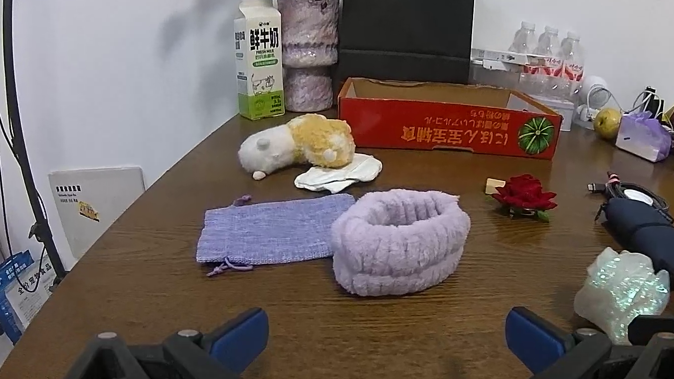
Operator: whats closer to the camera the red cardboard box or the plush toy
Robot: plush toy
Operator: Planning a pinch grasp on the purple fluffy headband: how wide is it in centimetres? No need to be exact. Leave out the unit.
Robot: 9
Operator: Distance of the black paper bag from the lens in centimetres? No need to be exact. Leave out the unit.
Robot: 63
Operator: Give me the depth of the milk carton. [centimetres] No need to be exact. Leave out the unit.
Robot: 58
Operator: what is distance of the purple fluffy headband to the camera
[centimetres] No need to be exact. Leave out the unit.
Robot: 21
